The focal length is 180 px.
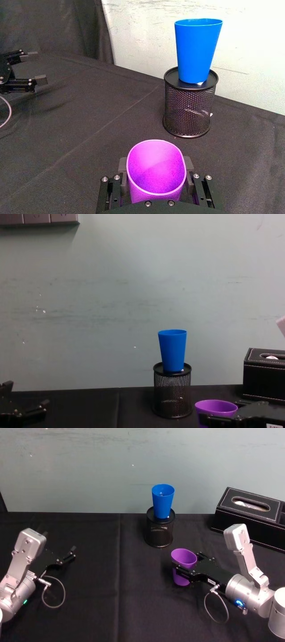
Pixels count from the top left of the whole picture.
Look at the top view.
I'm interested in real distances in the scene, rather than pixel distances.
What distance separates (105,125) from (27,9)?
0.65m

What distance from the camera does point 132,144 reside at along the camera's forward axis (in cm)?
29.9

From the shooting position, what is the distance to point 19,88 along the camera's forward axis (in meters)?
0.31

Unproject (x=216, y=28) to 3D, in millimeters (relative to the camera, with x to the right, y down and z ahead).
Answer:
(90, -96, 213)

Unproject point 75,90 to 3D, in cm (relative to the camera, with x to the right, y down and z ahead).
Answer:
(-18.2, -4.6, 47.3)

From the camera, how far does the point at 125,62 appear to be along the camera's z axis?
3.260ft

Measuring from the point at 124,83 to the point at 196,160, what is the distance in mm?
295

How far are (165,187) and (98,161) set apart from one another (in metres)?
0.14

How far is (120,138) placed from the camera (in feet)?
1.03

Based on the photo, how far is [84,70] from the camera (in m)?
0.58

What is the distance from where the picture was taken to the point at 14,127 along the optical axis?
0.36 m

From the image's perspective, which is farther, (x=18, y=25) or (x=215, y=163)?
(x=18, y=25)

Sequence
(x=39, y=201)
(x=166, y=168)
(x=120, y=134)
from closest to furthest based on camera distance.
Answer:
(x=166, y=168) < (x=39, y=201) < (x=120, y=134)

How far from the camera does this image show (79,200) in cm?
22.5

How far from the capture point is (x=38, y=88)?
1.637ft

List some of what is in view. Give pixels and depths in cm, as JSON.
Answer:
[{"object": "purple cup", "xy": [156, 176], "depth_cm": 17.3}]

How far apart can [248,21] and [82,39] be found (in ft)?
2.31

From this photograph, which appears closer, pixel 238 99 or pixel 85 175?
pixel 85 175
